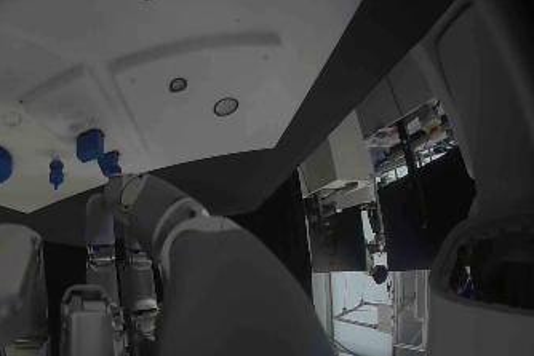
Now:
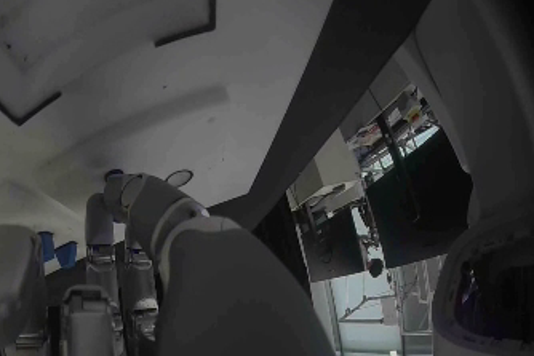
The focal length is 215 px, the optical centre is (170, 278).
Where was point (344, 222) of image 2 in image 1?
[352, 219]
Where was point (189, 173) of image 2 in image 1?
[235, 103]
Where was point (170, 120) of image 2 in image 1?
[236, 48]
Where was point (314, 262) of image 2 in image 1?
[317, 253]
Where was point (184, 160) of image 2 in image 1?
[236, 89]
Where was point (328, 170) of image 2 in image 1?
[343, 161]
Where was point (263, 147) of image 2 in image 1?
[296, 101]
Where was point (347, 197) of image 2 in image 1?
[358, 196]
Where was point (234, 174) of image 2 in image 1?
[268, 122]
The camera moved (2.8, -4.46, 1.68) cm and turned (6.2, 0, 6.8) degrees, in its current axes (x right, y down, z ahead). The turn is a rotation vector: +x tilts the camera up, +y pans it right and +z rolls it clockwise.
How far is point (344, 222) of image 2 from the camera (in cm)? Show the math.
Same point in image 1: (352, 219)
Lens distortion: too large to triangulate
Depth ≈ 123.5 cm
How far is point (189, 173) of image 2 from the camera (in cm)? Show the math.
Same point in image 1: (235, 103)
Lens distortion: too large to triangulate
Depth ≈ 15.4 cm
